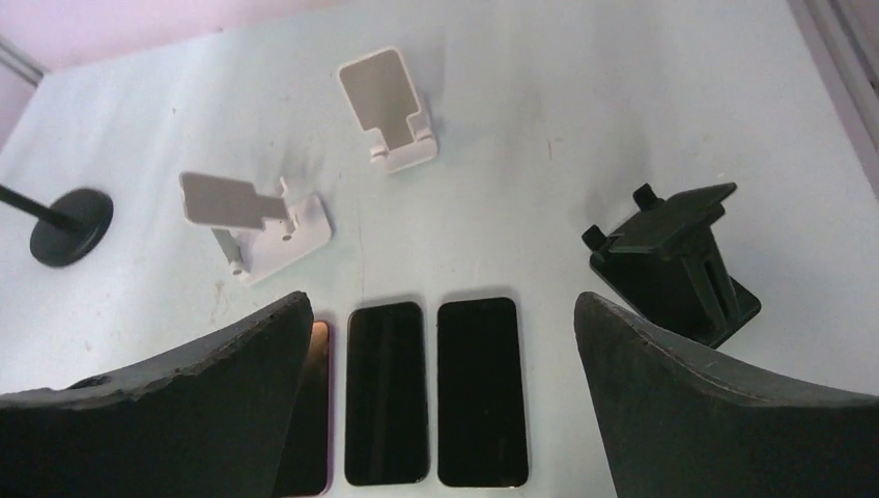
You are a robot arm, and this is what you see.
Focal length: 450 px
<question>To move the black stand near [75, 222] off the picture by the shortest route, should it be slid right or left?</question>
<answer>left</answer>
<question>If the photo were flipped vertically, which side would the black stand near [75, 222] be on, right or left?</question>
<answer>left</answer>
